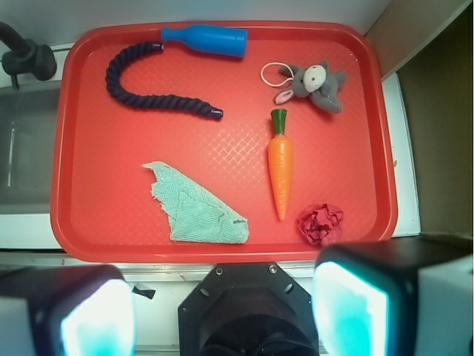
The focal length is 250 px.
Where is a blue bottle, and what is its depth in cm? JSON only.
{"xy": [208, 39], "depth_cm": 29.3}
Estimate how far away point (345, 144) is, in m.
0.300
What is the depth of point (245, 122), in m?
0.302
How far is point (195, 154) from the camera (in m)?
0.296
